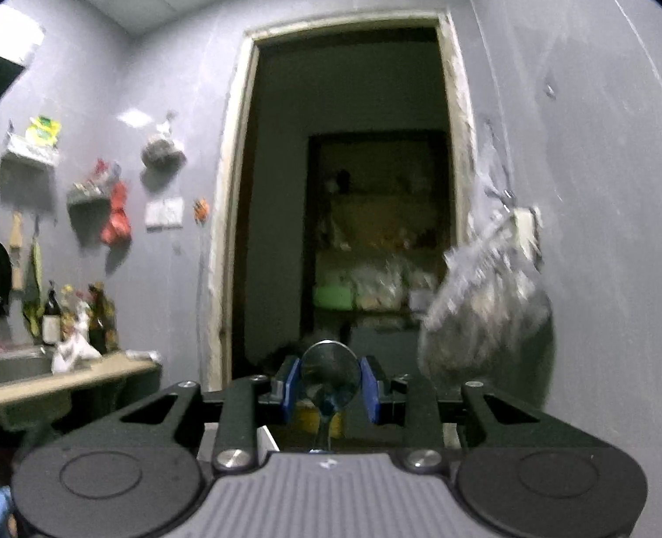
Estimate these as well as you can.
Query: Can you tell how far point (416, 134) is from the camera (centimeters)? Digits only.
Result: 199.7
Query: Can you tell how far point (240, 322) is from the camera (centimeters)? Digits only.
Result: 103.0
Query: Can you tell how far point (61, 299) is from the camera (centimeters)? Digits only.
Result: 98.0
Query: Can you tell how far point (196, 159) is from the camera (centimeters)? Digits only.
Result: 98.4
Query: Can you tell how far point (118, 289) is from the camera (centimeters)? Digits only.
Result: 103.5
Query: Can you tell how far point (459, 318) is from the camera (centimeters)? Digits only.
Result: 49.3
